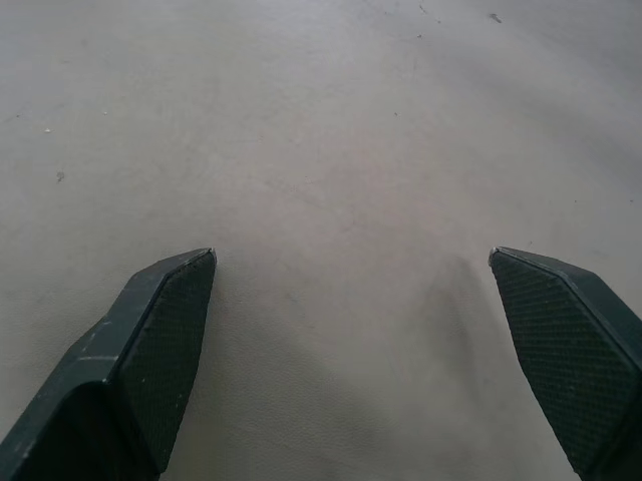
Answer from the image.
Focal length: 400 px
Tell me which of the surface at <398, 38> and the surface at <189, 190> is more distant from the lens.
the surface at <398, 38>
How far away from the viewer does the surface at <254, 305> sit? Report lengths in mm.
approx. 101 millimeters
Straight-line distance, the surface at <398, 38> to the surface at <392, 53>? Report lengths in mm.
approx. 11 millimeters
What's the depth of the surface at <344, 196> in this frame? Report lengths in mm.
approx. 123 millimeters
Need depth of the surface at <417, 438> from the camera. Report lengths in mm.
approx. 93 millimeters
What's the distance between the surface at <189, 190> and the surface at <417, 438>? Report lengths in mm.
approx. 88 millimeters
